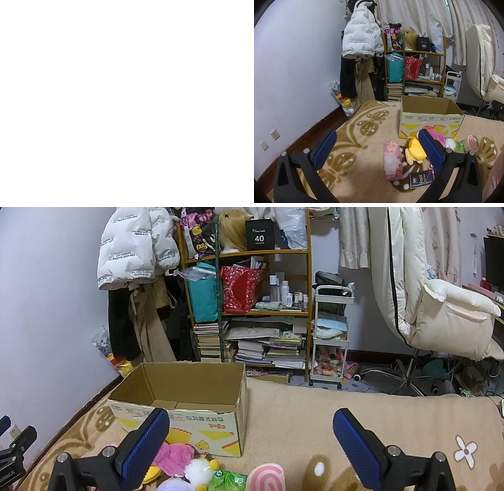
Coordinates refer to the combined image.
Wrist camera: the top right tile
I want the one farther from the camera, the spot at column 362, row 126 or the spot at column 456, row 69. -> spot at column 456, row 69
Which is nearest the camera out of the spot at column 340, row 133 and the spot at column 381, row 63? -> spot at column 340, row 133
How far off is the spot at column 358, row 79 from whoever took this picture? I need it in centimetres. Leave out the unit. -> 106.8
